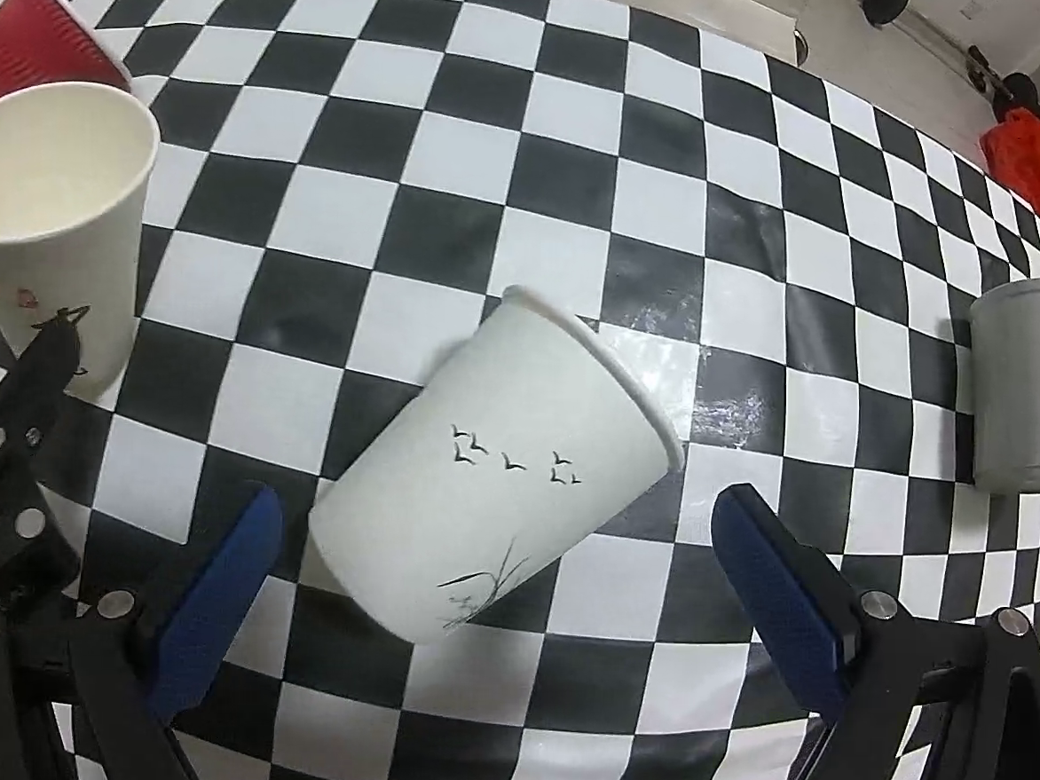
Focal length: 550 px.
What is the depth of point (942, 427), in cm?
21.6
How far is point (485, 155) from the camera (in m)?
0.222
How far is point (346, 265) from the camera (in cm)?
20.1
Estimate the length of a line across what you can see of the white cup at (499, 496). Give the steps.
Actual size ≈ 5.6 cm
Edge pixels: (416, 397), (553, 559)
Size in the image = √((553 - 416)² + (559 - 397)²) = 212 px
